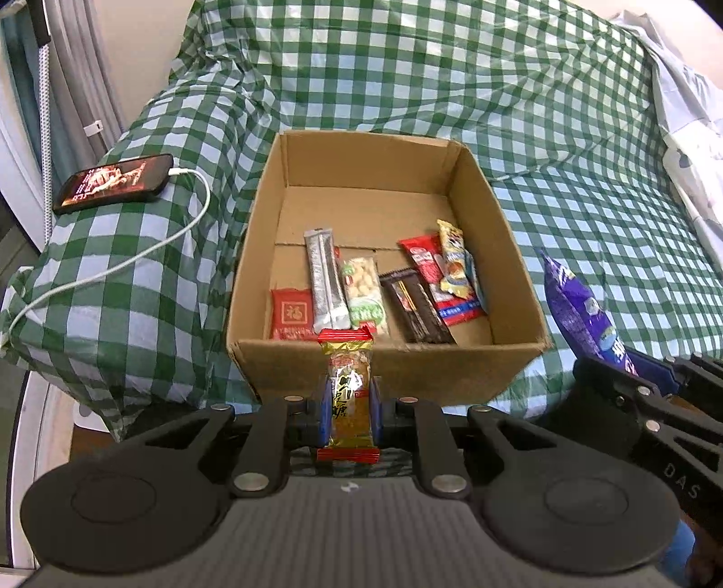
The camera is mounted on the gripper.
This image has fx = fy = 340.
[request] How much more distant from the viewpoint is the point at (507, 284) than the point at (142, 223) (cm)?
[reply] With the point at (142, 223) set to zero depth, the point at (507, 284) sits at 4.7 centimeters.
[request] Out of the point at (297, 186) and the point at (199, 399), which one is the farther away?
[reply] Of the point at (297, 186) and the point at (199, 399), the one farther from the camera is the point at (297, 186).
[request] Camera-wise, the point at (490, 235) or the point at (588, 471), which is closer?
[reply] In the comparison between the point at (490, 235) and the point at (588, 471), the closer to the camera is the point at (588, 471).
[request] how far between the point at (142, 223) and the point at (507, 284)
Use cm.
[reply] The Euclidean distance from the point at (142, 223) to the point at (507, 284) measures 39.5 centimeters.
[request] Compute the depth of the point at (203, 445) in camera coordinates. Use cm.
[reply] The z-distance from the camera to the point at (203, 445) is 6.9 centimeters.
[request] Could you tell me how far apart the point at (203, 445) and the point at (588, 471) really are (cm)?
[reply] The 3D distance between the point at (203, 445) and the point at (588, 471) comes to 8.8 centimeters.
